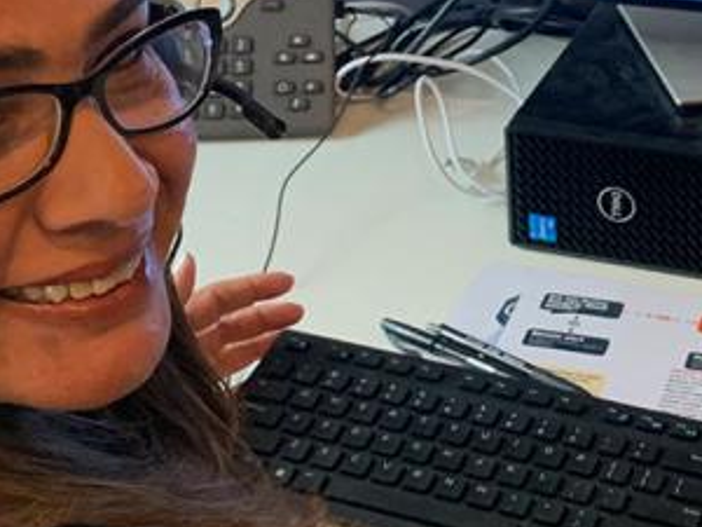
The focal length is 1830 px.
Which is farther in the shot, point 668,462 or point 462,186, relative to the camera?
point 462,186

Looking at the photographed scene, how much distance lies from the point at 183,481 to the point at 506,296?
447 mm

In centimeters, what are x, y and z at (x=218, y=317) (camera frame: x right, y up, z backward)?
(-9, -4, -124)

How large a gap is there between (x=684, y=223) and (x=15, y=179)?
0.62 meters

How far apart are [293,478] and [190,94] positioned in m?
0.28

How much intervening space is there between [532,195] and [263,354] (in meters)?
0.24

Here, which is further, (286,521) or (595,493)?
(595,493)

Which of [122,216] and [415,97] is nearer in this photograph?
[122,216]

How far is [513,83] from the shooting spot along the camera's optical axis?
1535 millimetres

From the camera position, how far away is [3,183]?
2.57 feet

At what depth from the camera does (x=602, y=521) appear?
105cm

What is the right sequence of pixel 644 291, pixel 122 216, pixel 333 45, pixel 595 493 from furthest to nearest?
pixel 333 45 > pixel 644 291 > pixel 595 493 > pixel 122 216

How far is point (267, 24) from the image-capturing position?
4.91 feet

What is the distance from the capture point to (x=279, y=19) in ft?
4.91

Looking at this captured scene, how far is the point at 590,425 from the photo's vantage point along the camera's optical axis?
3.61 feet

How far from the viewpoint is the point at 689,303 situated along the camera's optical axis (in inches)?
49.4

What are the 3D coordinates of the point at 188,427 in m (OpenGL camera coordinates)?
(-0.09, -0.09, -1.02)

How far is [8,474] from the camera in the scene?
792 millimetres

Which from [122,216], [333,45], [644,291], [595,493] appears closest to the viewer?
[122,216]

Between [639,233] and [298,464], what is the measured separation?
33 cm

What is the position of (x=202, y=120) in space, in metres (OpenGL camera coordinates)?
(-0.12, 0.12, -1.52)

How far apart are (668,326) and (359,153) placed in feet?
1.14

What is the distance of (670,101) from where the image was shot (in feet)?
4.32
